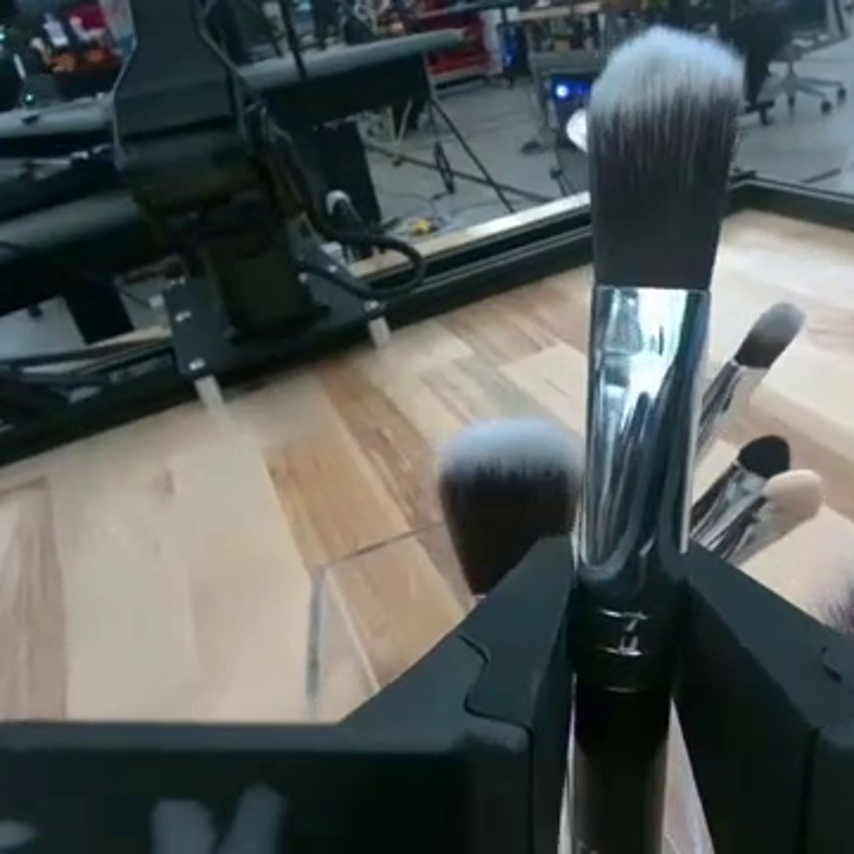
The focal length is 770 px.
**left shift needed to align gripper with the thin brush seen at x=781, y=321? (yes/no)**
No.

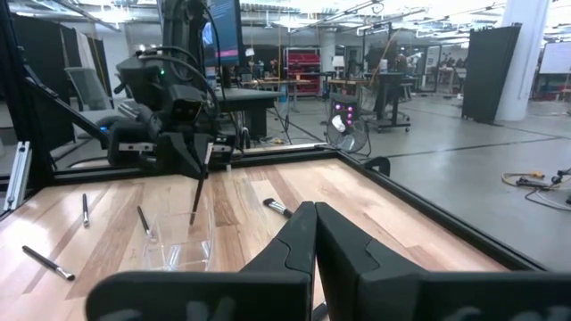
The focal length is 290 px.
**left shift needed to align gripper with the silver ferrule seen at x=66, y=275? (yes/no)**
Yes.

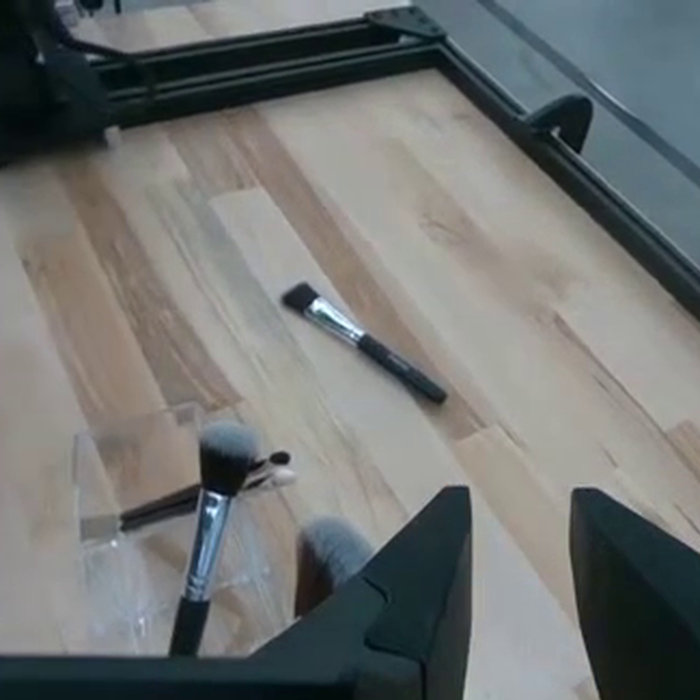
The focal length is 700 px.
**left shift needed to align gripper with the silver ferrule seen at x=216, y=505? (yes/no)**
Yes.

